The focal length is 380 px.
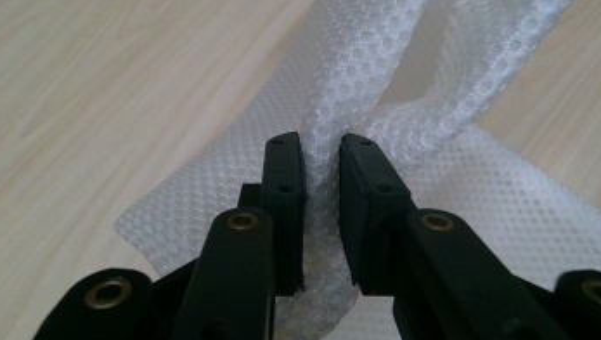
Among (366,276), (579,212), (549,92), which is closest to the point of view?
(366,276)

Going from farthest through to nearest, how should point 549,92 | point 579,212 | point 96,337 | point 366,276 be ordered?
1. point 549,92
2. point 579,212
3. point 366,276
4. point 96,337

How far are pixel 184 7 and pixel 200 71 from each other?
1.69 inches

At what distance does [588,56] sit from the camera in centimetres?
19.4

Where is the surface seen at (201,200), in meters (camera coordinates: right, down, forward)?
(-0.044, 0.013, 0.165)

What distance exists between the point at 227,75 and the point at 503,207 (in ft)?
0.483

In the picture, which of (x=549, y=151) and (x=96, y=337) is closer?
(x=96, y=337)

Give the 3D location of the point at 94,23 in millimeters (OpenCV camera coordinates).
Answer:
(-118, -83, 209)

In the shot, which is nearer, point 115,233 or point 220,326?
point 220,326

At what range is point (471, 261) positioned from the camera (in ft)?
0.203

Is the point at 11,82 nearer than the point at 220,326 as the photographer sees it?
No

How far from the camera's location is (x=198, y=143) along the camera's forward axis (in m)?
0.188

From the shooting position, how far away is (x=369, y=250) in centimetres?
7.9

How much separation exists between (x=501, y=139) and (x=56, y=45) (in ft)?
0.790

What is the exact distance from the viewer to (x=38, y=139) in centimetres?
19.1

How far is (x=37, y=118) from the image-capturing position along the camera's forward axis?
19.4cm

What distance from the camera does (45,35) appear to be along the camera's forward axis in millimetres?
208

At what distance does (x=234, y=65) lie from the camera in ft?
0.653

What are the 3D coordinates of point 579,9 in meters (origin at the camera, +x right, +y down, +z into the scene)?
(0.149, -0.086, 0.202)

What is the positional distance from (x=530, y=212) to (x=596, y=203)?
1.36 inches

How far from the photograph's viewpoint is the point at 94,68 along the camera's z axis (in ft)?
0.661

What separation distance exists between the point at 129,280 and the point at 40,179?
16.1cm

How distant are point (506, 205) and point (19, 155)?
237 mm
